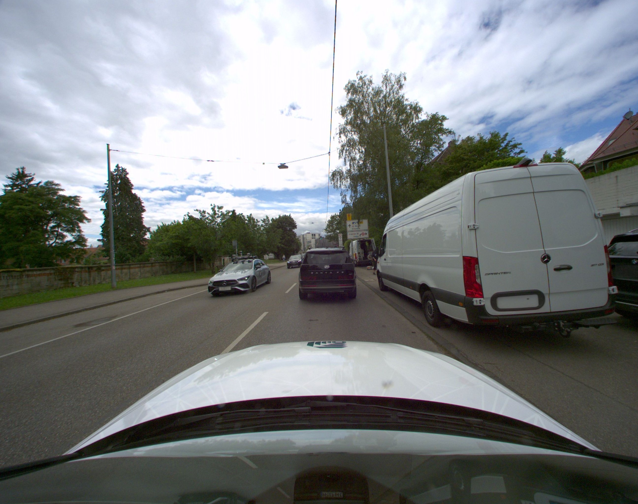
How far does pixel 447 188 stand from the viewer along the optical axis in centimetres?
396

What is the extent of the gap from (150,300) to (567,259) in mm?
12962

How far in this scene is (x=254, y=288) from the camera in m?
10.6

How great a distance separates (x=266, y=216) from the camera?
3404cm

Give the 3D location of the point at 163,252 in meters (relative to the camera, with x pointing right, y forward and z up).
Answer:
(-17.89, 26.64, -0.16)

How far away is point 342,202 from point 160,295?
16.5 meters

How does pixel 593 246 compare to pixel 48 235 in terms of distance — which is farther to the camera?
pixel 48 235

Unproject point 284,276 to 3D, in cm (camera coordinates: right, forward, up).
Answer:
(-268, 1664, -181)

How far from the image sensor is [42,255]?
117 feet

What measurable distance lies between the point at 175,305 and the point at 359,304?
6.42 metres

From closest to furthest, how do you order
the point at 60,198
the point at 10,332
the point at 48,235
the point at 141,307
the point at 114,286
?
the point at 10,332
the point at 141,307
the point at 114,286
the point at 60,198
the point at 48,235

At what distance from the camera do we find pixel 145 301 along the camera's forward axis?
10122 millimetres

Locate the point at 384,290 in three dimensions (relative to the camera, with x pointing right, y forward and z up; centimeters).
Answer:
(233, 904, -148)

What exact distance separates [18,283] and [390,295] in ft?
58.3

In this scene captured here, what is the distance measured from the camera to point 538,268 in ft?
10.6

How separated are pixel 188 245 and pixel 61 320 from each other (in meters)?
16.9

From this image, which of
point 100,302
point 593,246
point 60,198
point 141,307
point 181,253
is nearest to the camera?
point 593,246

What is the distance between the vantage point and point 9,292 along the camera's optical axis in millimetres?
11452

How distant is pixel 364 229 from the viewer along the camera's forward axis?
22.2 meters

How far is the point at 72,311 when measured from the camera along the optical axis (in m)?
8.19

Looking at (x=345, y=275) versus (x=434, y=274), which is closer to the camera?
(x=434, y=274)

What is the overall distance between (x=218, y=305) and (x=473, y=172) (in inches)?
295

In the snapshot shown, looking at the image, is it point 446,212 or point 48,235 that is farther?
point 48,235
